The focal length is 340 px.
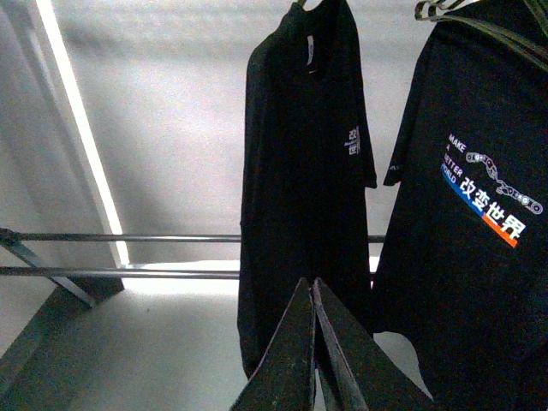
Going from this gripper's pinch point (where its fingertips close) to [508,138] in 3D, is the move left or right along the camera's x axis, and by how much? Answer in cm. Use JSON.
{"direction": "right", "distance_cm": 31.5}

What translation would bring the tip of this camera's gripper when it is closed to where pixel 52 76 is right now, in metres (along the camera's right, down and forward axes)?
(-0.845, -0.525, 1.175)

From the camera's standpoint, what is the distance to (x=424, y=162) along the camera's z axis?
2.159 ft

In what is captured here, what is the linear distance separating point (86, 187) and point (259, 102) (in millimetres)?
1462

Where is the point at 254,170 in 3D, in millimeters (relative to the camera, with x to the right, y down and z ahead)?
(-19, -37, 330)

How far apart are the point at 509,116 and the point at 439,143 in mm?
157

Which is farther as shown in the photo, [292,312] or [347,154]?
[347,154]

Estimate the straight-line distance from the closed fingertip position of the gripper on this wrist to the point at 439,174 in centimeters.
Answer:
61.1

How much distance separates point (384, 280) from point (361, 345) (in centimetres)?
81.5

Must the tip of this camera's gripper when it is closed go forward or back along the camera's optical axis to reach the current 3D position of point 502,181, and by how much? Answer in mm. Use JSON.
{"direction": "forward", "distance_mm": 379}

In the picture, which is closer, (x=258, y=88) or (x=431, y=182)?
(x=258, y=88)

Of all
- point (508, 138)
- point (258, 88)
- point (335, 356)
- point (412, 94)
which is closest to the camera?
point (335, 356)

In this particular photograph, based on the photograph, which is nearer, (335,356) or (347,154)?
(335,356)

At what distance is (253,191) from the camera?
333 millimetres

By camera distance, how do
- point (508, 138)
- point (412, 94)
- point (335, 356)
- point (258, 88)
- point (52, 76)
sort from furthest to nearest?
1. point (52, 76)
2. point (412, 94)
3. point (508, 138)
4. point (258, 88)
5. point (335, 356)

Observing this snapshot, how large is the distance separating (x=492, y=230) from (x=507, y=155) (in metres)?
0.109

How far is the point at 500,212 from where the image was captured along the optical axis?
0.478m

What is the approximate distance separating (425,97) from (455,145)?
11.6cm

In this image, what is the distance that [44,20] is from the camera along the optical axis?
3.892 ft

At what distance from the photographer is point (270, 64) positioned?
0.322 meters

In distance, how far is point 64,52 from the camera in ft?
4.237

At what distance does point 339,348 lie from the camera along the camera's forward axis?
0.070 metres

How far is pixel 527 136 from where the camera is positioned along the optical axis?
43.4 cm

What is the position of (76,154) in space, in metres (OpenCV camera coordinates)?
(-0.839, -0.234, 1.437)

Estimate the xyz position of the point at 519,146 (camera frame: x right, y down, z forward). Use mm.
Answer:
(326, -83, 448)

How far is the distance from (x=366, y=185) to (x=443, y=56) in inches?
9.94

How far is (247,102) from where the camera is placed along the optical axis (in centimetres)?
33.5
